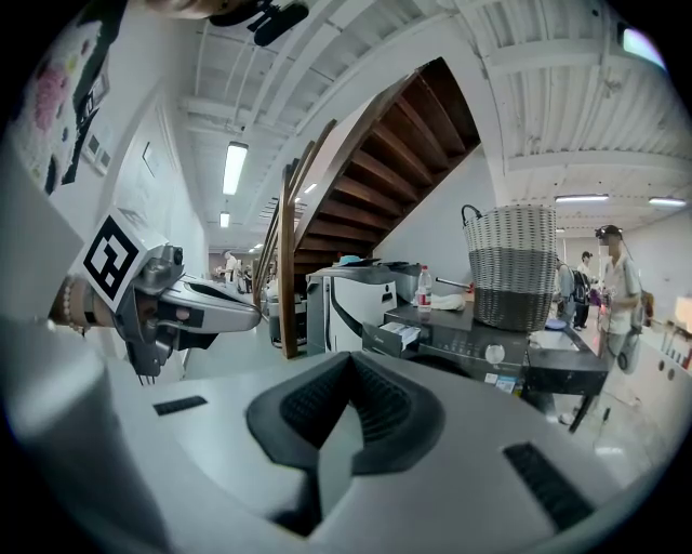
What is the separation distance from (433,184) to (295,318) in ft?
7.724

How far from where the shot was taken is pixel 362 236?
2198mm

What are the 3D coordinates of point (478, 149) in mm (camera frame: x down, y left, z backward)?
(-1467, -1511, -1340)

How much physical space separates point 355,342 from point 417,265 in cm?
109.4

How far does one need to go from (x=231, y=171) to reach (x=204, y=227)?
3.411 metres

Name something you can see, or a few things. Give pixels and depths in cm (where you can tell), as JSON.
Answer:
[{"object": "drawer", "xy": [396, 337], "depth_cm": 52.3}, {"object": "woven basket", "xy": [518, 264]}, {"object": "wooden staircase", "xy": [289, 272], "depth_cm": 177.6}, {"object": "bottle", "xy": [425, 287], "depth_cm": 73.4}]

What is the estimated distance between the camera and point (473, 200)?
1.506 m

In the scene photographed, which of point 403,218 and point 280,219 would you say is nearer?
point 280,219

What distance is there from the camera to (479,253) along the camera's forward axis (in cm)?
52.1

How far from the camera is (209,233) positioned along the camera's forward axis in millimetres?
3805

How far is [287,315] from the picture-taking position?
1.763 metres

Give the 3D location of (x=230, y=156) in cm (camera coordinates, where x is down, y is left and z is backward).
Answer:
(-123.0, 124.8, -125.3)

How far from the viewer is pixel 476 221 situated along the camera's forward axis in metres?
0.500

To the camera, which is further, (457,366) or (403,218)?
(403,218)

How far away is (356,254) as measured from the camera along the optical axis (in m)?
2.475

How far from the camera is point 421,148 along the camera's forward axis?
1.298 meters

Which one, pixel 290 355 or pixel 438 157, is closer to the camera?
pixel 438 157

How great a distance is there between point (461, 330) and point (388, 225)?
6.404 feet
